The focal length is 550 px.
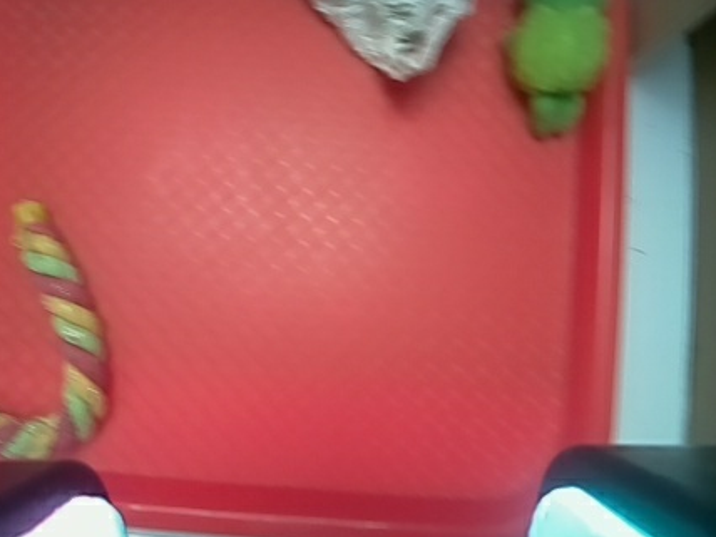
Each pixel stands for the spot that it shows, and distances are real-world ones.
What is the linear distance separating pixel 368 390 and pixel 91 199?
0.155m

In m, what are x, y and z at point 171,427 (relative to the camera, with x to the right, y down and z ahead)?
(-0.084, 0.072, 0.240)

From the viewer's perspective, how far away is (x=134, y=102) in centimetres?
25.2

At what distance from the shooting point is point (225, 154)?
0.254 meters

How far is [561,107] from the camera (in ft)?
0.841

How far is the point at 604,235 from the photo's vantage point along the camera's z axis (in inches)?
10.08

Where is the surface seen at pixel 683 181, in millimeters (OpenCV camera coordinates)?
(161, -43, 279)

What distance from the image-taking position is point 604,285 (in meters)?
0.254

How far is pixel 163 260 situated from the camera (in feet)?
0.809

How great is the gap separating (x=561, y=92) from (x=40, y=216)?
0.237m

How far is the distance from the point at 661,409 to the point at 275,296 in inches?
7.62

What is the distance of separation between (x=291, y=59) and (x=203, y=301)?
0.121 meters

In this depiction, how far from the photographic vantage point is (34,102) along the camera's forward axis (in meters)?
0.248

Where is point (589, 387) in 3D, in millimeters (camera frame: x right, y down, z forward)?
(104, 53, 251)

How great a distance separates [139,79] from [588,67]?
0.202 m

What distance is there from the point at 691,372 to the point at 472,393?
111mm

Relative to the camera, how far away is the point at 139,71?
0.254m

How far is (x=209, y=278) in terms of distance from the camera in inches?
9.77
